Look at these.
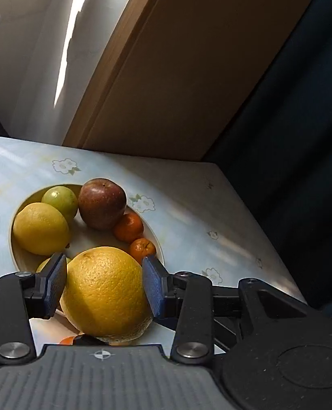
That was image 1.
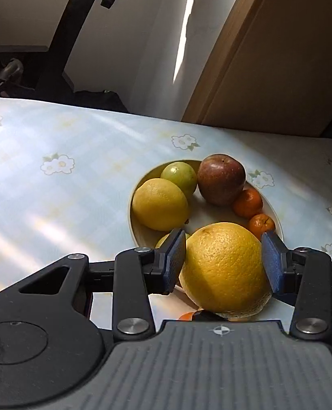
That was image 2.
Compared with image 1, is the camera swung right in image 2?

No

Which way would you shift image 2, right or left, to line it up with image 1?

Left

